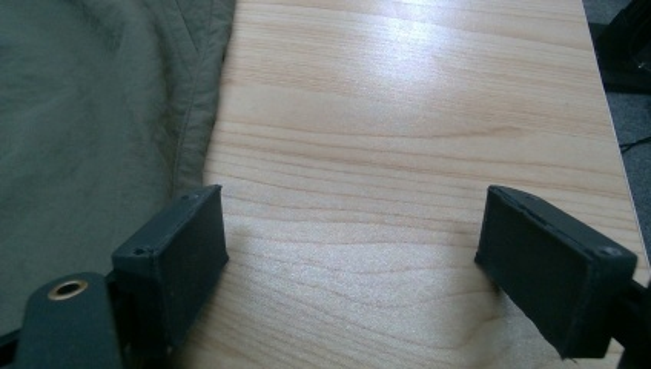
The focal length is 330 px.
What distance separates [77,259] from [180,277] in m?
0.05

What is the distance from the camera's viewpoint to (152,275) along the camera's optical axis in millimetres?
58

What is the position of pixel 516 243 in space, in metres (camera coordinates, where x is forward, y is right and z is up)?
(0.075, 0.043, -0.013)

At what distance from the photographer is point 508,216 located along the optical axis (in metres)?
0.08

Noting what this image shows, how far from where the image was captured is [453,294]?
0.315ft

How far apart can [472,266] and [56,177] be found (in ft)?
0.46

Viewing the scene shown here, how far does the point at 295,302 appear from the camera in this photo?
0.10 m

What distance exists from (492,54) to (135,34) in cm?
15.5

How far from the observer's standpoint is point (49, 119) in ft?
0.41

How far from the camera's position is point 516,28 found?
15.2cm

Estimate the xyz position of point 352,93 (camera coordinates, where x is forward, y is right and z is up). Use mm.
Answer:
(134, 11, 37)

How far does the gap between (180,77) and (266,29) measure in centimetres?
4.6

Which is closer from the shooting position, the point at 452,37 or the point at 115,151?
the point at 115,151

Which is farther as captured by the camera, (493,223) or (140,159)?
(140,159)

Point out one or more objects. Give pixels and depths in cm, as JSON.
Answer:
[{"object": "shorts", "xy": [92, 116], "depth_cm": 12.8}]

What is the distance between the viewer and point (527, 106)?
0.424ft

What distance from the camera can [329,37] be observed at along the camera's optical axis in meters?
0.15

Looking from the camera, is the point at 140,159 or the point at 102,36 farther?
the point at 102,36
